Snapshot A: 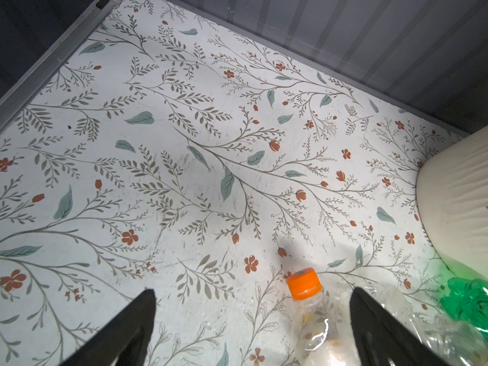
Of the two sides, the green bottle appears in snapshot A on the right.
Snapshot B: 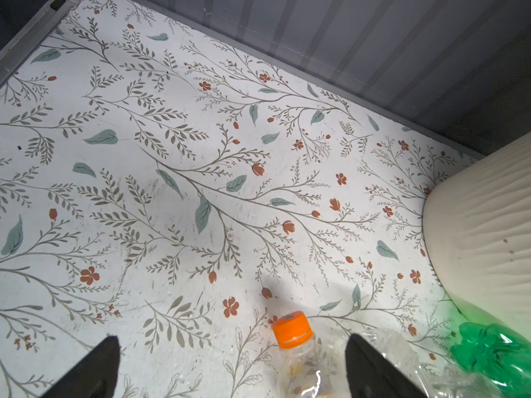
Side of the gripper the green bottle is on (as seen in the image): right
